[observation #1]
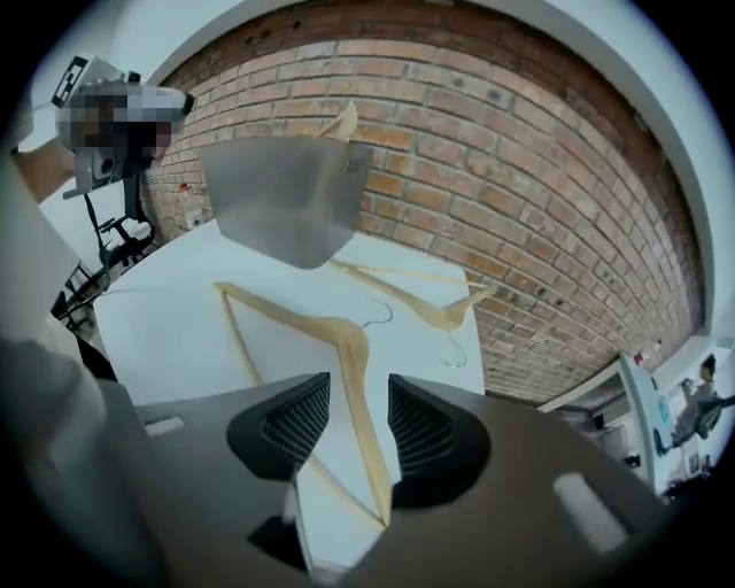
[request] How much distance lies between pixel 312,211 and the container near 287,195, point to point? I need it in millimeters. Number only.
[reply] 48
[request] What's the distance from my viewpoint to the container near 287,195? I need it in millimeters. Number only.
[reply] 238
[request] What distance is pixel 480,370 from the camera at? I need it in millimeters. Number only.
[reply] 244
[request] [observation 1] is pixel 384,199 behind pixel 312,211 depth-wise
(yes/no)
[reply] yes
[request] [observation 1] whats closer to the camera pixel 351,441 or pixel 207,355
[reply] pixel 351,441
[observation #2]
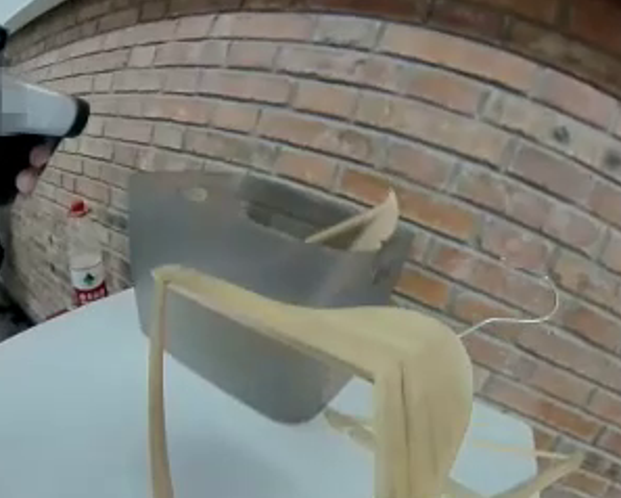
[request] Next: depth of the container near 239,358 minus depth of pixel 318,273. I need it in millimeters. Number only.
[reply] 76
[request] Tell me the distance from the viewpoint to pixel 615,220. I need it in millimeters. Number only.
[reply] 328
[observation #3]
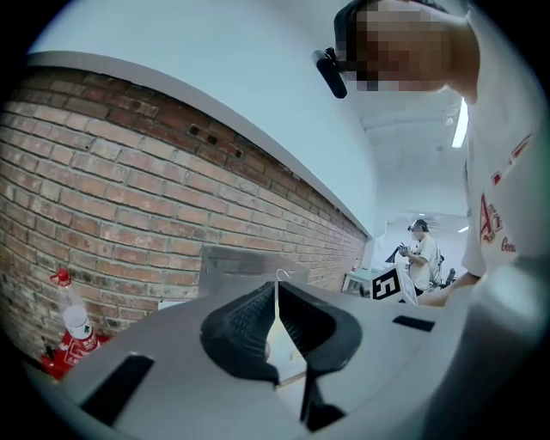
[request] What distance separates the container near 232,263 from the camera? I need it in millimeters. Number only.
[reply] 527
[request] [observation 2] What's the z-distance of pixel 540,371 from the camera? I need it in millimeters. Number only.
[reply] 396
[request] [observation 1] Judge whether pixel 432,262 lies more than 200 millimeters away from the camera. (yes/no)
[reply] yes
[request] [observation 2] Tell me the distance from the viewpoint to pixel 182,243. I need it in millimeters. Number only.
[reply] 379
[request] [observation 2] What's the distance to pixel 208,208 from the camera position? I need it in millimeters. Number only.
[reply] 343
